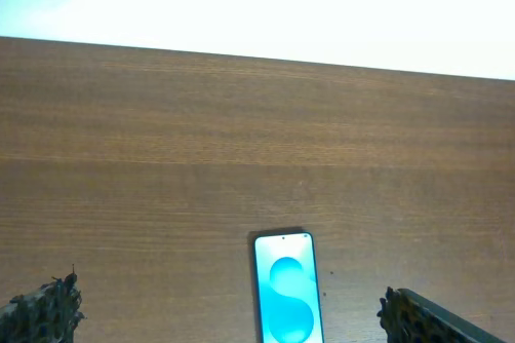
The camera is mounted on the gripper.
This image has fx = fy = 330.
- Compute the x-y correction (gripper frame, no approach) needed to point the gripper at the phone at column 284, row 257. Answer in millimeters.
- Right by 58 millimeters, then down by 183 millimeters.
